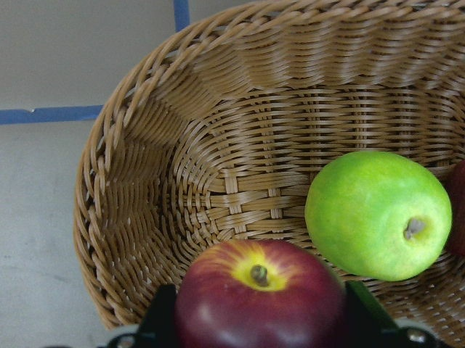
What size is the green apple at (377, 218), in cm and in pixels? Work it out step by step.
True size ≈ 7.4 cm
Edge pixels: (363, 276), (394, 154)
Apparent size = √((394 - 363)² + (276 - 154)²) = 126 px
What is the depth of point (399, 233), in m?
0.181
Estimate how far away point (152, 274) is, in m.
0.227
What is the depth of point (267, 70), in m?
0.214
